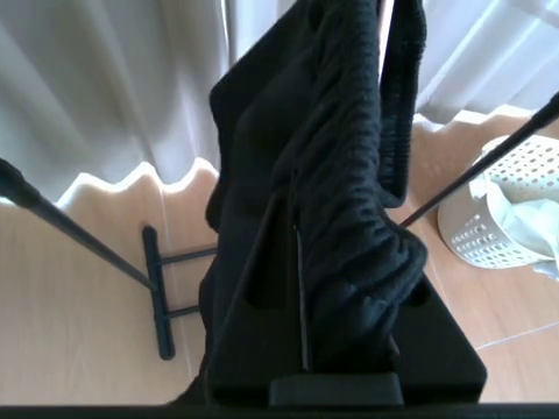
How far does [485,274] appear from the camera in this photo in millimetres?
1286

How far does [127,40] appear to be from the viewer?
77.7 centimetres

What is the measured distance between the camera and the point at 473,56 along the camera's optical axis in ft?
3.655

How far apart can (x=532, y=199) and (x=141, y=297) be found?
1361 millimetres

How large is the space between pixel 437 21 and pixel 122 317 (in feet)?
4.020

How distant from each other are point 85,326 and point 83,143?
545 millimetres

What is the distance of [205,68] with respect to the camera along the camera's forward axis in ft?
2.962

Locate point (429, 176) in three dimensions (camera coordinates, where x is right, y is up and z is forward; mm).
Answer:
(572, 127, 1418)

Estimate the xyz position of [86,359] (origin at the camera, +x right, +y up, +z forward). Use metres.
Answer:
(-0.562, -0.438, 1.119)

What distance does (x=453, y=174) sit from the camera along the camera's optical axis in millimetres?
1425

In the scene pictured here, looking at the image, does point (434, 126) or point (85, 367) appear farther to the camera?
point (434, 126)

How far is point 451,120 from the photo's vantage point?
152.9cm

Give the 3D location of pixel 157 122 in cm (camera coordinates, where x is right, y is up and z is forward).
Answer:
(-33.3, 23.9, 105.2)

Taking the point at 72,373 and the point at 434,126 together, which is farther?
the point at 434,126

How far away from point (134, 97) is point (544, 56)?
126.7cm

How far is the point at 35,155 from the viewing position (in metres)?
1.066

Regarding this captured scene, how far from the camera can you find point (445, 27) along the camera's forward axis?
98.4 cm

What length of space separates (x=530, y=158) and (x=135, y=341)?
1.385 metres

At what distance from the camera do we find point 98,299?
1.188 meters

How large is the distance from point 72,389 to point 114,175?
0.651 meters
